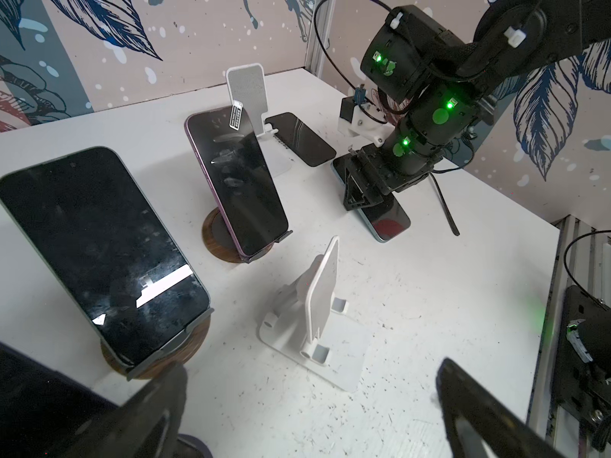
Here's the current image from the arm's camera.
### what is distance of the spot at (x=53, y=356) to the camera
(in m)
Close to 0.229 m.

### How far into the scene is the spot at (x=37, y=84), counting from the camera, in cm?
Maybe 39.9 cm.

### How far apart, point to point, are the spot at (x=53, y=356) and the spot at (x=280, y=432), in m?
roughly 0.206 m

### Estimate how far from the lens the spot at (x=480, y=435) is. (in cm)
Around 7.2 cm.

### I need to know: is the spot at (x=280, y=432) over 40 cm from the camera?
no

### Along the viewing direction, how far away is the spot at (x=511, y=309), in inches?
About 13.8 in.

